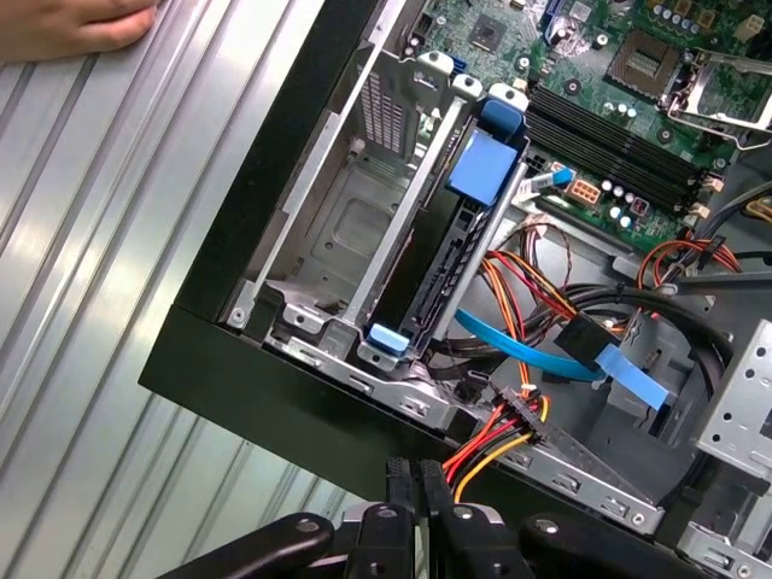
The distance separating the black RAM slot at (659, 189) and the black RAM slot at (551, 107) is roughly 10cm.
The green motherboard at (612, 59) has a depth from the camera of 35cm.
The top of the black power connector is 21cm above the table.
